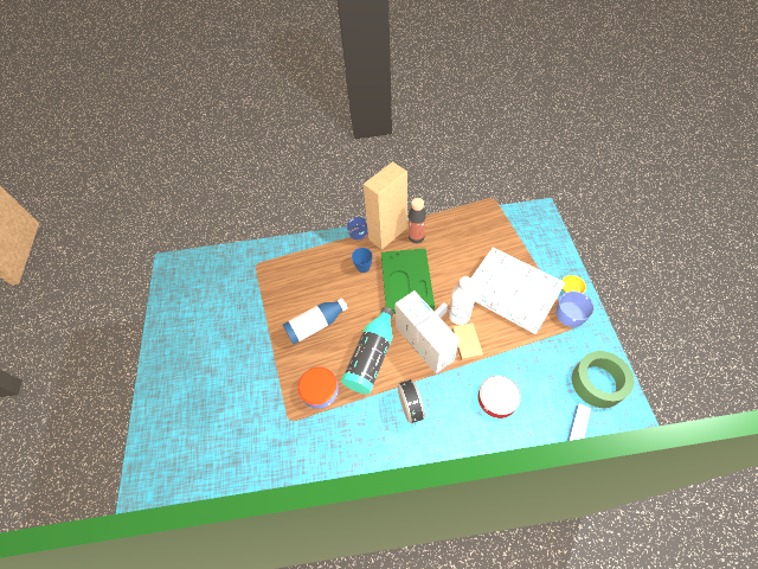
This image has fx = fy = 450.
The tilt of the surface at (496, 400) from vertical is 90 degrees.
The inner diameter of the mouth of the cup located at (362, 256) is 5.1 cm.
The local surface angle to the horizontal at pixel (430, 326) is 0 degrees.
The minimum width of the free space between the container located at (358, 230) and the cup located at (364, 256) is 6.3 cm.
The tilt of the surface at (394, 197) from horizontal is 90 degrees.
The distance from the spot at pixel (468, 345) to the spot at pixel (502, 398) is 14.2 cm.
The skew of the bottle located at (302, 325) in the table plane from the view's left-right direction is 32 degrees.
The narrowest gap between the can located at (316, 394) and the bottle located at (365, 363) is 1.0 cm.
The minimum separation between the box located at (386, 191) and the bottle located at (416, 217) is 1.7 cm.
